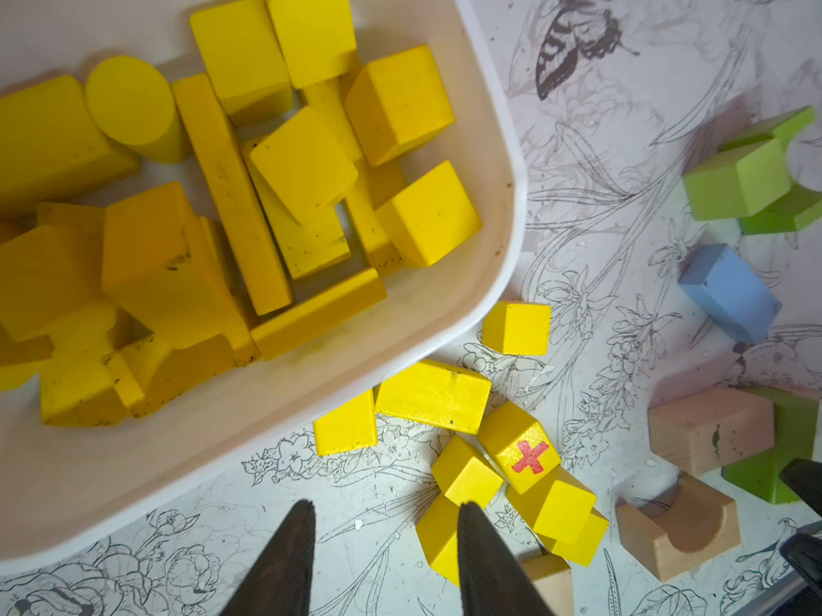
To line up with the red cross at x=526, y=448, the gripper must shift right.
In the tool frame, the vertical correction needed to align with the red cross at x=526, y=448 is 2 in down.
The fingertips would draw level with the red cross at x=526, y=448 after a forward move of 3 in.
